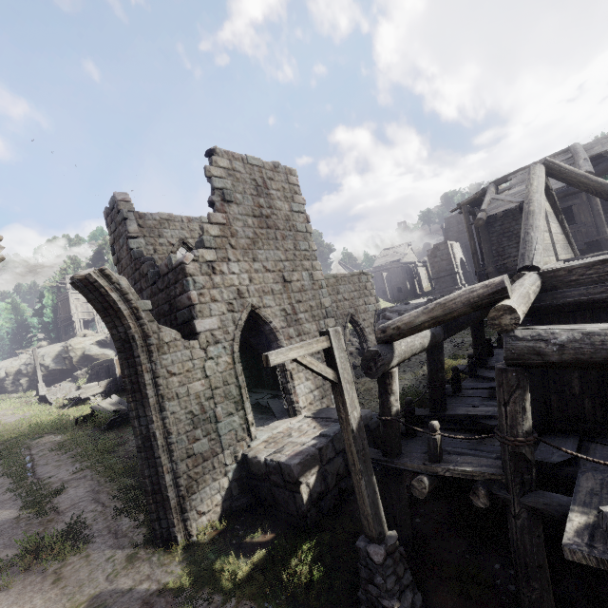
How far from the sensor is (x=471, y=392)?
28.8 ft

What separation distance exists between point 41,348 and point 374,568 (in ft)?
155

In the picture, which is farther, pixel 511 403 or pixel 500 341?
pixel 500 341

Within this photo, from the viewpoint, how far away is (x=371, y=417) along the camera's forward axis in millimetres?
9523

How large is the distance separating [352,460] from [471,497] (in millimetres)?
1907

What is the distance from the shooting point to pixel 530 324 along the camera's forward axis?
19.5 feet

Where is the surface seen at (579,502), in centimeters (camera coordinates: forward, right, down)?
(398, 361, 259)

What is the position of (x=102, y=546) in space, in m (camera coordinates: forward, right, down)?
(7.50, -4.98, 5.99)

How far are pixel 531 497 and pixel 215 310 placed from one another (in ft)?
26.3

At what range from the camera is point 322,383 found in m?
11.7

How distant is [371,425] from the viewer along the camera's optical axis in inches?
370

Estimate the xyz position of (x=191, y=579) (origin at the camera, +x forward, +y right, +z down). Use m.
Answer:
(6.17, -2.28, 5.60)

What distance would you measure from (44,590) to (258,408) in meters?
7.24

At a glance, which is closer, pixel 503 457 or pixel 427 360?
pixel 503 457

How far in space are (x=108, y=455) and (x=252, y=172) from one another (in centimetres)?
1313

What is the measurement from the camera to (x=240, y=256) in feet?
33.5

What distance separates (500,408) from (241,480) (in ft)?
23.0

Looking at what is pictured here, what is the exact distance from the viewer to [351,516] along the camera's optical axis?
7.33m

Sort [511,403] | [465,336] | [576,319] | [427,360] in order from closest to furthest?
1. [511,403]
2. [576,319]
3. [427,360]
4. [465,336]

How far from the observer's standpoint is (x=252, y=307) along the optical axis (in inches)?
397

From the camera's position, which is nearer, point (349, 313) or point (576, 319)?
point (576, 319)

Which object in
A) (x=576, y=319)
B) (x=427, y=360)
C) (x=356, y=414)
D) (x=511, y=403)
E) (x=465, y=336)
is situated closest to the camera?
(x=511, y=403)

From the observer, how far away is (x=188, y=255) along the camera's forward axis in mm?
8852
